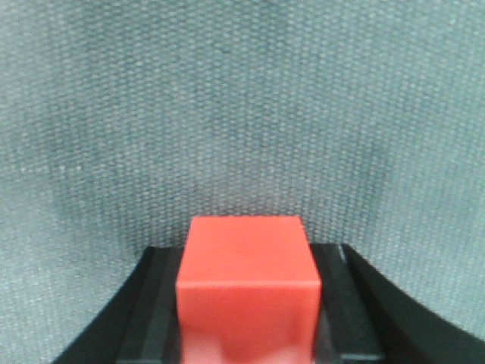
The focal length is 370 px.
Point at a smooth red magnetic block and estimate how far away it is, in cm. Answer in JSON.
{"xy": [250, 284], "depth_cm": 8.4}
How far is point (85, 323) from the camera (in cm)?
13.0
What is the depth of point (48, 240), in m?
0.119
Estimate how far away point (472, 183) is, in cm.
11.4
